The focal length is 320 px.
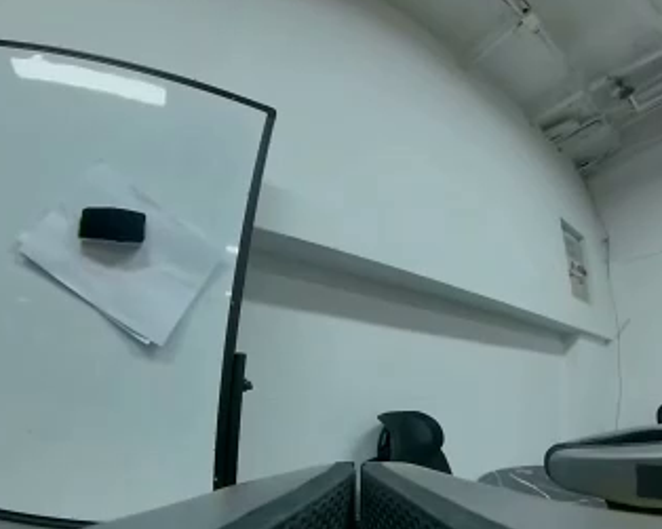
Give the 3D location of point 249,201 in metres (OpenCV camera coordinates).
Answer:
(-0.162, -0.129, 0.635)

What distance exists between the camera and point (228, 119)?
664 mm

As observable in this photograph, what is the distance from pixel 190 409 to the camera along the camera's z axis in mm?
470

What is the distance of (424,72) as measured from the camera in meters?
1.448

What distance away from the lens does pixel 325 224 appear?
895 millimetres

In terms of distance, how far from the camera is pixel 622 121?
1.854 m

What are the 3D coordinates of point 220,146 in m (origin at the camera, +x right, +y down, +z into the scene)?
(-0.227, -0.246, 0.635)

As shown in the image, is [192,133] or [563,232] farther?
[563,232]

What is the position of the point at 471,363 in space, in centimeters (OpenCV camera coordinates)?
(59.2, 41.0, 122.4)

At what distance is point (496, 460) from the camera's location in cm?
115.4

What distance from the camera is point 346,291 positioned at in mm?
1031

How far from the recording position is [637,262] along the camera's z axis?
6.243ft

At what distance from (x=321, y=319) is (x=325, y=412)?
28.2 centimetres

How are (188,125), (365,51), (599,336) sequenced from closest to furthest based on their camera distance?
(188,125), (365,51), (599,336)

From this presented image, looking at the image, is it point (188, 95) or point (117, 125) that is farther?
point (188, 95)

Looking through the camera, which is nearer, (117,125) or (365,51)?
(117,125)

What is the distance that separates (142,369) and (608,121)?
3.082 meters

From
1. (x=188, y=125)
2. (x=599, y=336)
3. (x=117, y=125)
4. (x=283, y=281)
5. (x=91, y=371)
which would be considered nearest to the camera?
(x=91, y=371)

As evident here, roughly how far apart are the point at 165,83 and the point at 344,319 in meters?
0.793

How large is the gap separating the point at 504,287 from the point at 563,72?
1644 mm

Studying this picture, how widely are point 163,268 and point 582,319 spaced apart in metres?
2.179

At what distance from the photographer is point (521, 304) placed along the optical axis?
128.8 cm

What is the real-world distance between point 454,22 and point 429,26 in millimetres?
146
